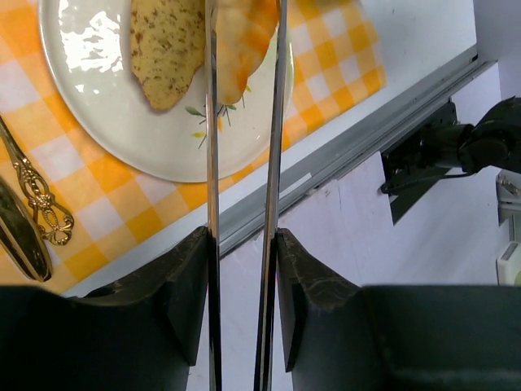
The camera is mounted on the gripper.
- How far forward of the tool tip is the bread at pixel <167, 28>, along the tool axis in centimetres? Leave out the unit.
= 15.6
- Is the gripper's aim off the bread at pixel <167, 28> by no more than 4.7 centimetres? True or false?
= false
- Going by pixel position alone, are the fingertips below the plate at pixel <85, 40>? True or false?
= true
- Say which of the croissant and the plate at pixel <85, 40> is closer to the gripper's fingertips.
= croissant
